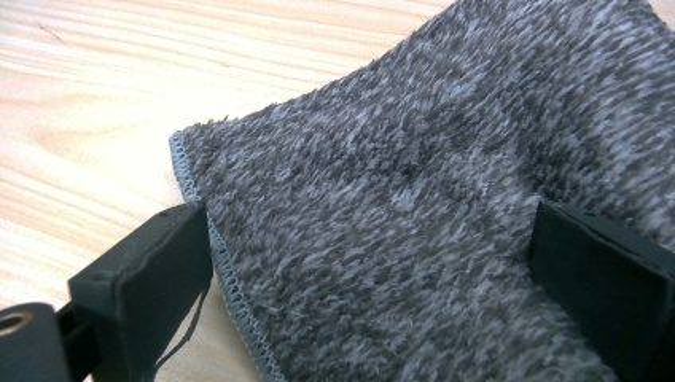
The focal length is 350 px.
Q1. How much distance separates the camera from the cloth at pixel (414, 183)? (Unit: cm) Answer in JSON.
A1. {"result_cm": 10.3}

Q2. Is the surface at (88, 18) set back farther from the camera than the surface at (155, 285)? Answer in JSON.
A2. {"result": true}

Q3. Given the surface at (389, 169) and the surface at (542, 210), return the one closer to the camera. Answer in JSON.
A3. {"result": "surface at (542, 210)"}

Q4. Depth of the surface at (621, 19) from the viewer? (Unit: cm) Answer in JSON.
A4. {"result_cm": 9.0}

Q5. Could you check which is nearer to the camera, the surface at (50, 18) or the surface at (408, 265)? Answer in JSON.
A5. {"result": "surface at (408, 265)"}

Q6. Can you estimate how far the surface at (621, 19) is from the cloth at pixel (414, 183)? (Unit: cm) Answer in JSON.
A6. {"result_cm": 6.8}

